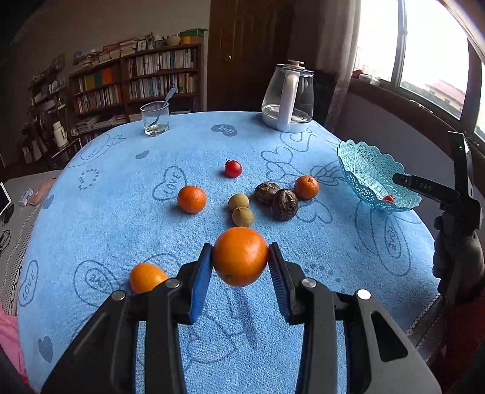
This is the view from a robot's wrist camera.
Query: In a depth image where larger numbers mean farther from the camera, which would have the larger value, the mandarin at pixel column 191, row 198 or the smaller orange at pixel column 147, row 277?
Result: the mandarin
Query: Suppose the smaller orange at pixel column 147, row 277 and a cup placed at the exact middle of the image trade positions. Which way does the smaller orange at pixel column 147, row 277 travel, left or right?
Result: right
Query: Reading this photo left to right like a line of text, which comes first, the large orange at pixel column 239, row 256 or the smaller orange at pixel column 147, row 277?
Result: the smaller orange
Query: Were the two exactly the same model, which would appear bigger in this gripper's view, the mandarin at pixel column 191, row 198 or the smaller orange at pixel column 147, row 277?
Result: the smaller orange
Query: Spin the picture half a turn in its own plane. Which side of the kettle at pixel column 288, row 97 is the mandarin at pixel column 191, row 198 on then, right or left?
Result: right
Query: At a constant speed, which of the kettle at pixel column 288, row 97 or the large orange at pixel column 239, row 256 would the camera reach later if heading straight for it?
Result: the kettle
